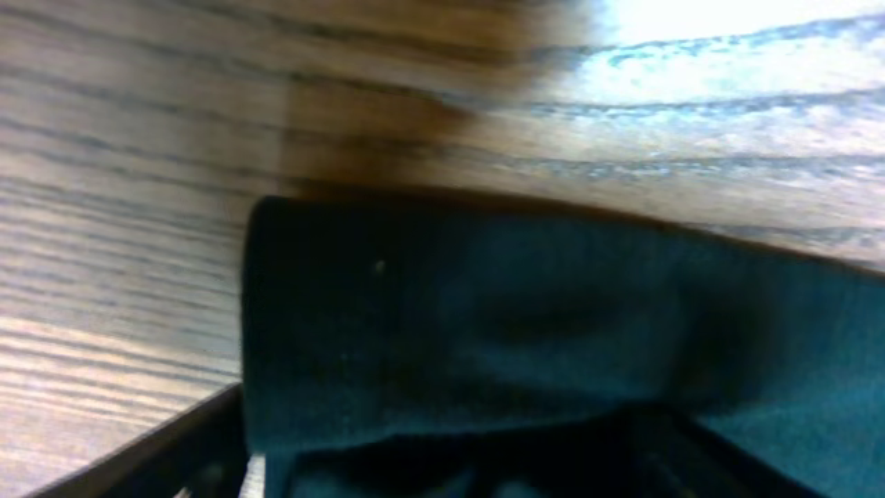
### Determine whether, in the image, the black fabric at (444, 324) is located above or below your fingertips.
above

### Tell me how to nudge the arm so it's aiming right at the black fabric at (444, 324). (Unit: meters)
0.001 right, 0.027 up

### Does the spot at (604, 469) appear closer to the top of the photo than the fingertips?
no

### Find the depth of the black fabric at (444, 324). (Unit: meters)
0.078

